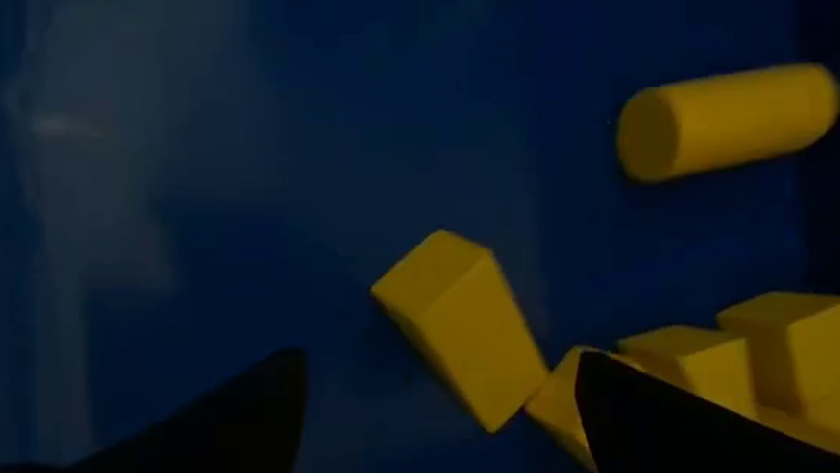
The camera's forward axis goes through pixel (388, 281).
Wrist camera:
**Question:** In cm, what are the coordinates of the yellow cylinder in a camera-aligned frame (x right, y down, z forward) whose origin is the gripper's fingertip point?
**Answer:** (8.6, -6.7, 4.6)

